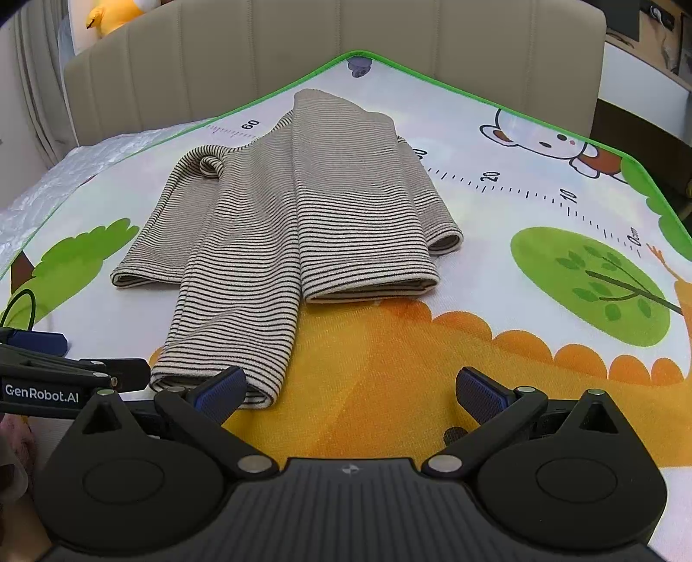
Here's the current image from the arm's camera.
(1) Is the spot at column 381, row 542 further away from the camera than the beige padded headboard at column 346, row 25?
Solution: no
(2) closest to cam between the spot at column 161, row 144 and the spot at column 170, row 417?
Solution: the spot at column 170, row 417
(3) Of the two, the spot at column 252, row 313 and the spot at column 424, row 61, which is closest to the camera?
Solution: the spot at column 252, row 313
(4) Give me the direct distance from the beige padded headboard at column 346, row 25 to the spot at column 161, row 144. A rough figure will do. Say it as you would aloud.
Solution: four hundred thirteen millimetres
